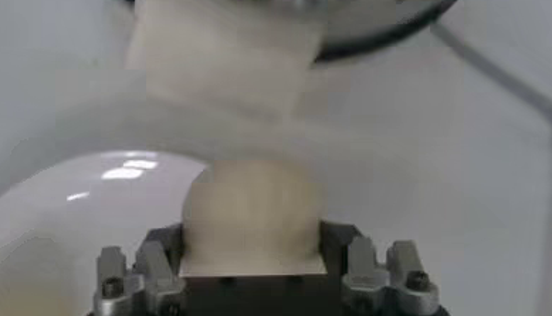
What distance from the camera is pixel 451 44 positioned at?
1.491 feet

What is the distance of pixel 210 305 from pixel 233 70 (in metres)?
0.11

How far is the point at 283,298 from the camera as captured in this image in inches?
6.01

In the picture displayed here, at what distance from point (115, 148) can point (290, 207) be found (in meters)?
0.21

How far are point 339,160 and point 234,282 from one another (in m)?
0.28

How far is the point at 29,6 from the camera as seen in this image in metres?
0.38

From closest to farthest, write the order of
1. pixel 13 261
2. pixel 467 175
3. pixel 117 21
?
pixel 13 261, pixel 117 21, pixel 467 175

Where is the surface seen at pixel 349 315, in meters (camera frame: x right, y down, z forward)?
(0.022, 0.048, 0.146)

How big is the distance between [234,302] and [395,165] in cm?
31.0

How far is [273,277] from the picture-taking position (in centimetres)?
16.3

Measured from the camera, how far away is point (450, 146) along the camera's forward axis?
17.50 inches

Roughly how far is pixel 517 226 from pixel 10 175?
448 millimetres

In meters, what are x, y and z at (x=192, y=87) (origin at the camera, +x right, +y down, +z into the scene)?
(-0.039, -0.033, 0.212)

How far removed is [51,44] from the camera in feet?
1.25

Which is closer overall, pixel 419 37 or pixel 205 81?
pixel 205 81

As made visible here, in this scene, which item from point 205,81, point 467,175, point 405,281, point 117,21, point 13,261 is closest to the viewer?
point 405,281

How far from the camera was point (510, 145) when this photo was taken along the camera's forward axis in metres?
0.46

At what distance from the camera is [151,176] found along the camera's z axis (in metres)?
0.37

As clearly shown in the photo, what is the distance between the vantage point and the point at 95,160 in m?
0.36

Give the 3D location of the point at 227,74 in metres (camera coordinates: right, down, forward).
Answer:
(-0.022, -0.038, 0.212)

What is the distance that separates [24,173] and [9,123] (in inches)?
1.72

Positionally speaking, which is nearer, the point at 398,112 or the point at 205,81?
the point at 205,81

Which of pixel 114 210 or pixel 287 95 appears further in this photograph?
pixel 114 210
